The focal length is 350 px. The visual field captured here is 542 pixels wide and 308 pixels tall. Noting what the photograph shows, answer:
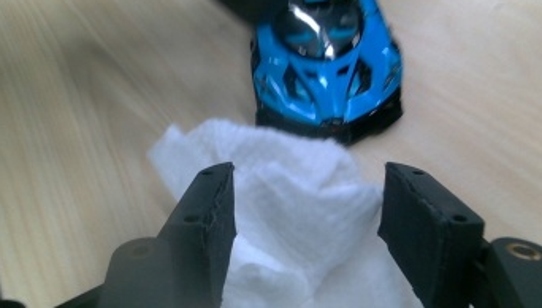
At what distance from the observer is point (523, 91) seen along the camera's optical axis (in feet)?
0.52

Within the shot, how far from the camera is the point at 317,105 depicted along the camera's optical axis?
14.5cm

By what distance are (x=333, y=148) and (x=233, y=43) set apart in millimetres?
101

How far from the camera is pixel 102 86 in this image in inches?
7.71

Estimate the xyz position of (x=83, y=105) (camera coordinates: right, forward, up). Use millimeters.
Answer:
(-101, 188, 26)

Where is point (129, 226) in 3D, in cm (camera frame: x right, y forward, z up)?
(-5.9, 14.2, -3.0)

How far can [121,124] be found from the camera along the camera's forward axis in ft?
0.58

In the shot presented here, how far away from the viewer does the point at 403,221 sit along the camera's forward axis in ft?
0.26

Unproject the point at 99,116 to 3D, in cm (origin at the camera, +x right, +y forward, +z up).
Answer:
(-9.0, 18.2, 1.9)

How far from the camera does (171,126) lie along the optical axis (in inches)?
6.75

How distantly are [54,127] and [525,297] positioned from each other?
0.20m

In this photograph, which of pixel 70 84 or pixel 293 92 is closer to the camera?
pixel 293 92

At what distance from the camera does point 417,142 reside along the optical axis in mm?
150

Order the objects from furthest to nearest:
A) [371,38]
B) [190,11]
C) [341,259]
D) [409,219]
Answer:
[190,11] > [371,38] > [341,259] > [409,219]

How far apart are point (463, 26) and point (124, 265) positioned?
208mm

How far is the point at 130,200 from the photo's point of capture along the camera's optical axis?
14.9 centimetres

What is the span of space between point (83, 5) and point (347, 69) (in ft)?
0.68

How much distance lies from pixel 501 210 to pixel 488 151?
28mm

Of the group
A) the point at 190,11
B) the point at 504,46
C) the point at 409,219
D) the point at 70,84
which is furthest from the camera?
the point at 190,11

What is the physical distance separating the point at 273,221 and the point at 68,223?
0.317 ft

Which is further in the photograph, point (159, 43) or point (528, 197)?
point (159, 43)

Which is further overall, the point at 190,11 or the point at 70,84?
the point at 190,11

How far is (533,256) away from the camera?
0.06m
